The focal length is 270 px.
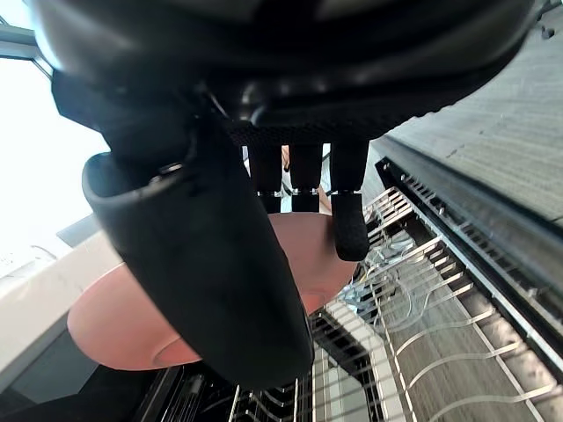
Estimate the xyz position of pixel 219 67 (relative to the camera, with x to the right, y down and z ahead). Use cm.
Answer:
(-1.1, -2.4, 4.4)

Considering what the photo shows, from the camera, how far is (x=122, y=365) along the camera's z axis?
15.8 cm

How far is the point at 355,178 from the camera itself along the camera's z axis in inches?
4.98

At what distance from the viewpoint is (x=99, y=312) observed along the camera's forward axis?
12.5 centimetres

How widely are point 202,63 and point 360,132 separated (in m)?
0.051

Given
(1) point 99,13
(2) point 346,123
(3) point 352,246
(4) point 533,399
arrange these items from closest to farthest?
1. (1) point 99,13
2. (2) point 346,123
3. (3) point 352,246
4. (4) point 533,399

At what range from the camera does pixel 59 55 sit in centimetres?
4.2

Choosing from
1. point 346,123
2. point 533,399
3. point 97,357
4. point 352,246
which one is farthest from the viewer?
point 533,399

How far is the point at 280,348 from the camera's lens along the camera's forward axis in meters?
0.074

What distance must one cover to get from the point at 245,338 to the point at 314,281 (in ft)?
0.244

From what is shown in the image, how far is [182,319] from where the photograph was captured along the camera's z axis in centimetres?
6.1

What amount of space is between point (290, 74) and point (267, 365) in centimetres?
7.3

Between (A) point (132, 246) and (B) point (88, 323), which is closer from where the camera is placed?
(A) point (132, 246)

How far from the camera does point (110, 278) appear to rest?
4.77 inches

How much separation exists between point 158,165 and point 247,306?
1.43 inches

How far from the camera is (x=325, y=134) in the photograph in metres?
0.086

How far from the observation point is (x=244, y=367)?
7.3cm

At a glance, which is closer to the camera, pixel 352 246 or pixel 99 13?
pixel 99 13

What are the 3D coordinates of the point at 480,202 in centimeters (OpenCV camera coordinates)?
(21.8, -1.2, 29.3)

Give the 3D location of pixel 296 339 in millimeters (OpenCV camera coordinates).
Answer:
(3, 36, 75)

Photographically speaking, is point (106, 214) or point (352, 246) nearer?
point (106, 214)

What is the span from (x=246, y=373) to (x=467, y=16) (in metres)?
0.091

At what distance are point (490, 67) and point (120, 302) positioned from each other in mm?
151
